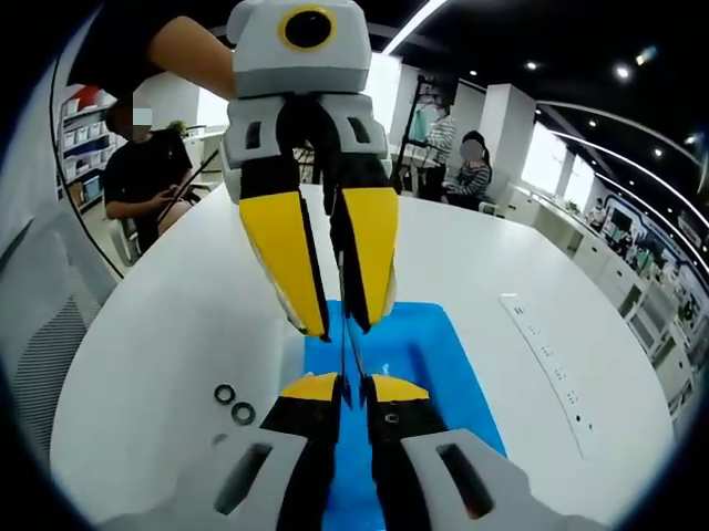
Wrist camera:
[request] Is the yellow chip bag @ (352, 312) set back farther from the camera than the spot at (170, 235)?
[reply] not in view
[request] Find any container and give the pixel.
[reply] (432, 354)
